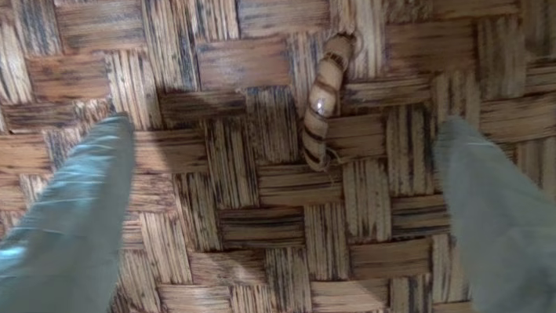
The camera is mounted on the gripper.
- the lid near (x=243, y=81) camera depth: 14.4 centimeters
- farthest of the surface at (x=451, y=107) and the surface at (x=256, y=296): the surface at (x=256, y=296)
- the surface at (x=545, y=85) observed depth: 14.6 centimeters
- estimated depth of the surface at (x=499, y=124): 14.9 centimeters
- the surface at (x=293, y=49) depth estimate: 14.1 centimeters
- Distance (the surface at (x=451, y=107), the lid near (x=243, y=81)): 6.0 centimeters
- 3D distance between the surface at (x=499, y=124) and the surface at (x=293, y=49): 6.3 centimeters
